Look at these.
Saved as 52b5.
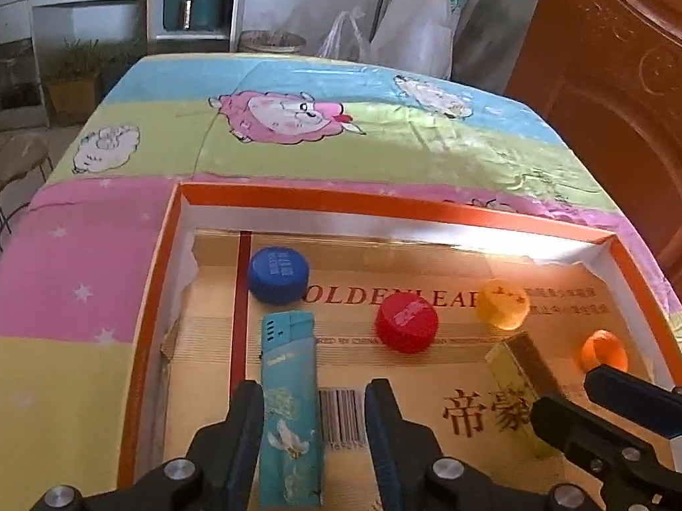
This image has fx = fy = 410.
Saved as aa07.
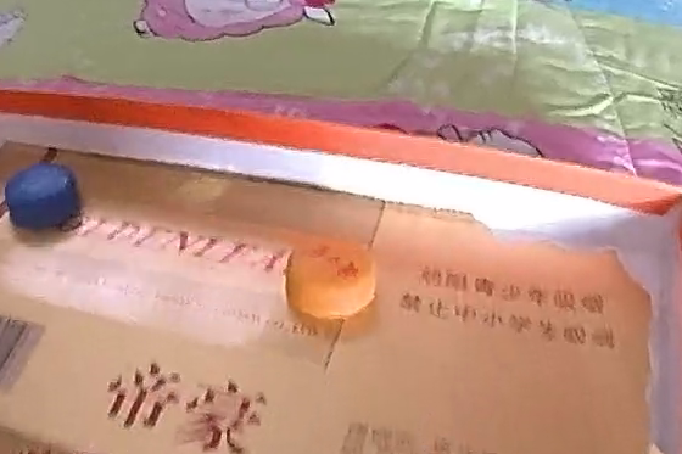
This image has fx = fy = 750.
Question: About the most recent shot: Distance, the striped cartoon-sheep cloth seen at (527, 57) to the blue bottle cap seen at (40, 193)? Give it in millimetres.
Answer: Approximately 244 millimetres.

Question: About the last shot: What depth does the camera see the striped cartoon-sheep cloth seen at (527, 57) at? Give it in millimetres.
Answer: Looks like 353 millimetres.

